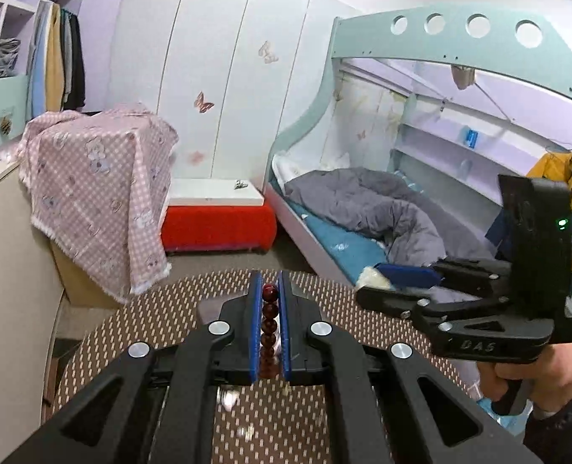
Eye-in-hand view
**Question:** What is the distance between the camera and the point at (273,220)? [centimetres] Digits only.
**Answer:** 158.5

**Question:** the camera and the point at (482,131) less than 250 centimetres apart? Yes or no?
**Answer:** yes

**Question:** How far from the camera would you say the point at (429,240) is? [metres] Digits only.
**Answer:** 0.939

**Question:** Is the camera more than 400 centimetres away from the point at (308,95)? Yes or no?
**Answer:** no

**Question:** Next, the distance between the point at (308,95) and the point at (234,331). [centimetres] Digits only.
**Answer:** 178.7

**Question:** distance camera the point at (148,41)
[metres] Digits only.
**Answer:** 1.009

